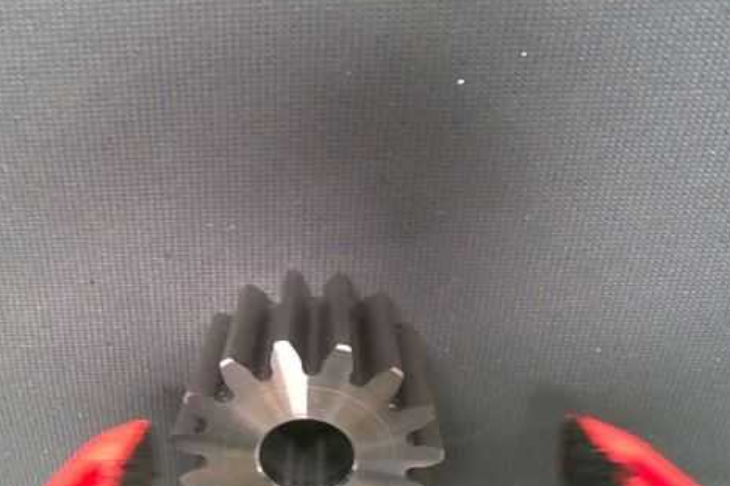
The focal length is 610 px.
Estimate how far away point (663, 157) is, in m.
0.096
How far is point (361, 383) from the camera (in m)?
0.086
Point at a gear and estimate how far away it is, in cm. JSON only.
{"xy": [275, 402], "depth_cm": 8.8}
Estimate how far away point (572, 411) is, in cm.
11.7
